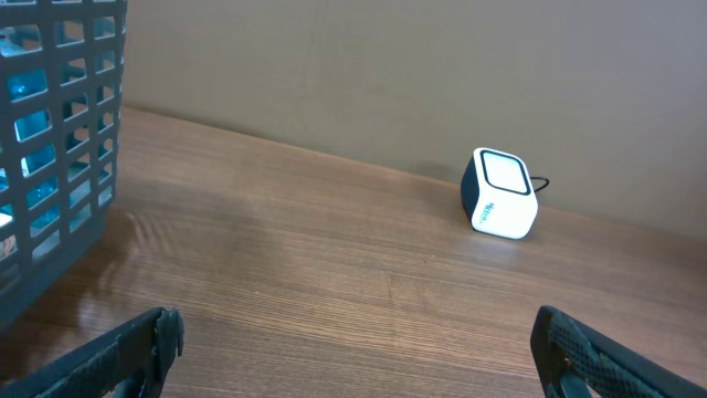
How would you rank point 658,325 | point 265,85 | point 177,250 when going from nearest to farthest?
point 177,250
point 658,325
point 265,85

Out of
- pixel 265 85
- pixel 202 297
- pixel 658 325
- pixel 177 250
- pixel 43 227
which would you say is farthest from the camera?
pixel 265 85

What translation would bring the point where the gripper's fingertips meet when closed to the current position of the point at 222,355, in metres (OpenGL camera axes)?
(-0.098, -0.083, -0.172)

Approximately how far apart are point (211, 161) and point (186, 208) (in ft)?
0.396

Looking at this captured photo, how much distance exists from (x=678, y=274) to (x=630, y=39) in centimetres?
37.4

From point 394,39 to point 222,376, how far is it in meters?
0.502

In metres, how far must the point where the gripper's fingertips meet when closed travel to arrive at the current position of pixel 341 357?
0.218

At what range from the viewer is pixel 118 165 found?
0.448m

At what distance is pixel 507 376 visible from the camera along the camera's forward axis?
0.313 m

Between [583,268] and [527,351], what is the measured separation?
0.232m

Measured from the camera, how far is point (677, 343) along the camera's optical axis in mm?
411

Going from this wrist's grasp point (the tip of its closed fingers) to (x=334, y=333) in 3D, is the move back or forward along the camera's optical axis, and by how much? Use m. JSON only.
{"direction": "forward", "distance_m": 0.214}

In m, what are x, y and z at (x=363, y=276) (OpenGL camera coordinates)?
(0.011, -0.082, -0.379)

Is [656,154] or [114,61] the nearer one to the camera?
[114,61]

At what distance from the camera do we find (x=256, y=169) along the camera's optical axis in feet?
1.712

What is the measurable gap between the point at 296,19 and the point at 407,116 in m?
0.232

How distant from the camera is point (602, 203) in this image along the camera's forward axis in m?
0.683

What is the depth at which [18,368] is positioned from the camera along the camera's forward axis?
226mm

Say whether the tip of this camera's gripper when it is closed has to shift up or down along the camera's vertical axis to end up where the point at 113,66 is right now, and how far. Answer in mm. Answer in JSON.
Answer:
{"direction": "up", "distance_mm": 135}

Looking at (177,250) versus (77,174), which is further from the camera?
(177,250)

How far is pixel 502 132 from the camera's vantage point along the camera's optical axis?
619mm

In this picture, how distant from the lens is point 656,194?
0.670 metres

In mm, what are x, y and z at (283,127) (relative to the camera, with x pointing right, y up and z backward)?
(-123, 125, -622)

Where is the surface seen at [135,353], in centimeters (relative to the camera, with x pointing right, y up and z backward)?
(-4.9, -3.4, -7.9)

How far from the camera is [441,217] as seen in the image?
531 mm

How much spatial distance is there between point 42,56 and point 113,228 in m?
0.205

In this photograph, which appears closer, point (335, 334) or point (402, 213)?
point (335, 334)
